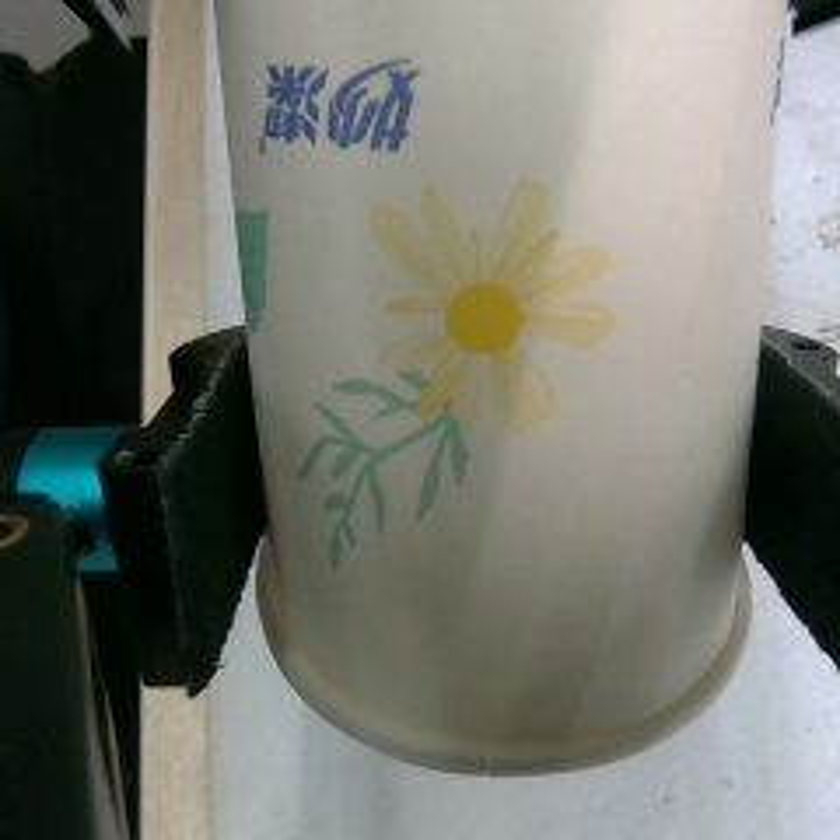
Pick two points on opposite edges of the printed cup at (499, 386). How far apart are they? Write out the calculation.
Actual span ≈ 5.7 cm
Edge pixels: (257, 386), (750, 386)
Apparent span = 750 - 257 = 493 px
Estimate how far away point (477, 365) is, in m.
0.076
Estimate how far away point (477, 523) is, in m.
0.080
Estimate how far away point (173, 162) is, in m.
0.196
